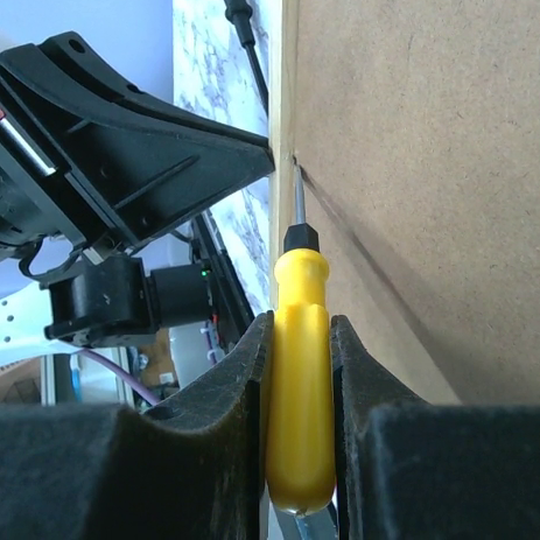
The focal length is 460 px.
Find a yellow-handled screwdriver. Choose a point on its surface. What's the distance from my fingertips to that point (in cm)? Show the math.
Where the fingertips would meet: at (310, 323), depth ≈ 14.9 cm
Yellow-handled screwdriver: at (299, 464), depth ≈ 9.4 cm
Forward = object depth − fingertip depth = 9.4 − 14.9 = -5.5 cm
Right of the fingertips ≈ 0.0 cm
Down from the fingertips ≈ 2.2 cm
Straight-line distance = √(forward² + right² + down²) = √((-5.5)² + 0.0² + 2.2²) = 5.9 cm
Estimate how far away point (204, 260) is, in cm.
48.2
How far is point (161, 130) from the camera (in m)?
0.204
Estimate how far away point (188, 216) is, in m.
0.226
